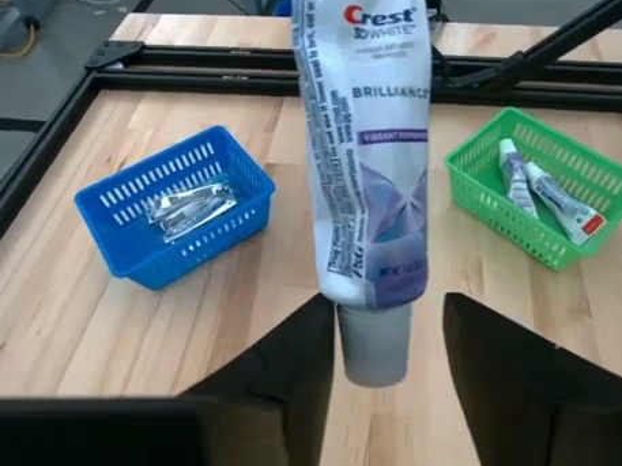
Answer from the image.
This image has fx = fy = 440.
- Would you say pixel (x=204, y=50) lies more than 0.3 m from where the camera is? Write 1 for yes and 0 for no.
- 1
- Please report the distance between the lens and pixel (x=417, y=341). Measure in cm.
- 36.3 cm from the camera.
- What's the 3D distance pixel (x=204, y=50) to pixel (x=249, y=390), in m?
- Estimated: 0.623 m.
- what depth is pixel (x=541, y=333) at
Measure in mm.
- Looks like 355 mm.
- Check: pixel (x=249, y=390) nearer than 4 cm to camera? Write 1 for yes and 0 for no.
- 0
